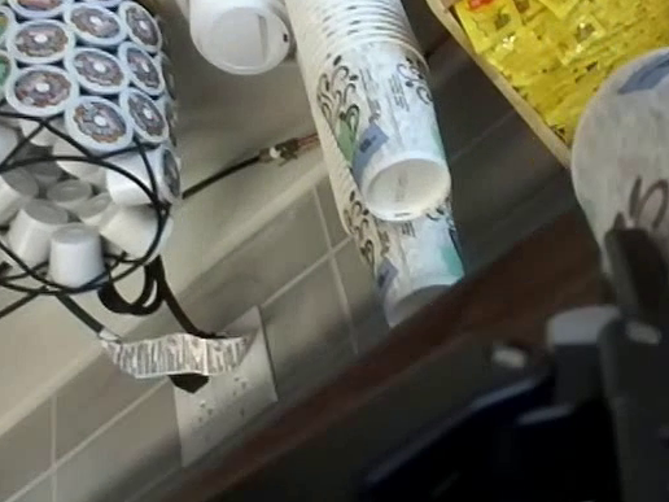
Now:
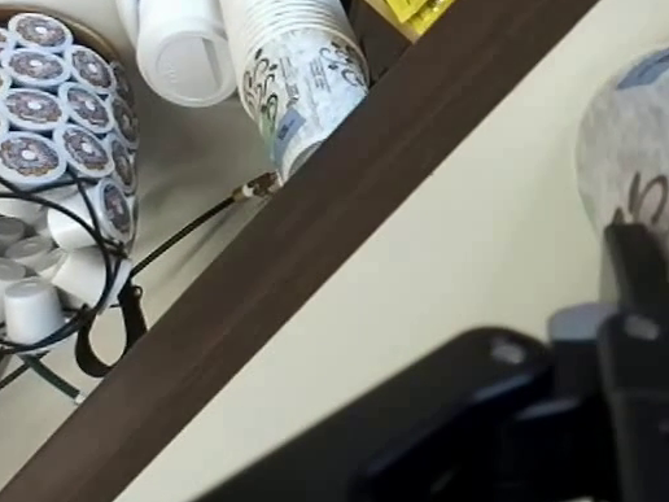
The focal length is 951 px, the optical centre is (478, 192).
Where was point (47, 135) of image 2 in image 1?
[113, 99]
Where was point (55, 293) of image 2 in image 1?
[99, 241]
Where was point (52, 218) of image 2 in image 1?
[111, 177]
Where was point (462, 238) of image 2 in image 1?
hidden
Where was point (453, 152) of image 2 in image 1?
hidden
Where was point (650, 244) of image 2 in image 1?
on the gripper
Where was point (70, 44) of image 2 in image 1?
out of view
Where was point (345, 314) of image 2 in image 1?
hidden
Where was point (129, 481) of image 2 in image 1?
out of view
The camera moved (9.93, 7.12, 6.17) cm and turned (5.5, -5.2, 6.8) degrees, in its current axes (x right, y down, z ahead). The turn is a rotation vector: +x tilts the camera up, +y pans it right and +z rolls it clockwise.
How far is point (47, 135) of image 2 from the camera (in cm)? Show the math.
In image 1: (113, 99)
Lens distortion: small
With the camera's turn undone = (113, 99) rotated by (-5.5, 5.2, -6.8) degrees = (207, 229)
Disparity in x = 207 - 47 = 160 px
Pixels from centre = 207 - 478 = -271 px
Depth = (focal length × move right - pixels from centre × move ahead) / disparity = (951 × 9.93 - (-271) × 6.17) / 160 = (9443.43 - (-1672.07)) / 160 = 11115.5 / 160 = 69.5 cm
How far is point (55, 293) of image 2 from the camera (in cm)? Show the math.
In image 1: (99, 241)
Lens distortion: small
With the camera's turn undone = (99, 241) rotated by (-5.5, 5.2, -6.8) degrees = (205, 369)
Disparity in x = 205 - 55 = 150 px
Pixels from centre = 205 - 478 = -273 px
Depth = (focal length × move right - pixels from centre × move ahead) / disparity = (951 × 9.93 - (-273) × 6.17) / 150 = (9443.43 - (-1684.41)) / 150 = 11127.84 / 150 = 74.2 cm
